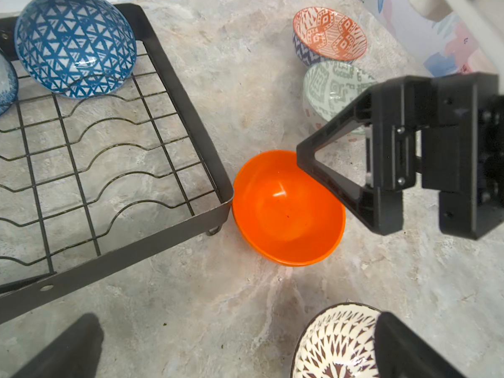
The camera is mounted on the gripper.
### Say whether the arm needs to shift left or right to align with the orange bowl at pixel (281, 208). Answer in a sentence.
Measured against the claw, the orange bowl at pixel (281, 208) lies right.

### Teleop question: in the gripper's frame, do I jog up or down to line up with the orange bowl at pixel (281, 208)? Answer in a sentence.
In the gripper's own frame, the vertical direction toward the orange bowl at pixel (281, 208) is down.

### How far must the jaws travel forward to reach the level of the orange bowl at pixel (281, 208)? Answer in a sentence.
The along-axis distance from the fingertips to the orange bowl at pixel (281, 208) works out to 7.6 in.

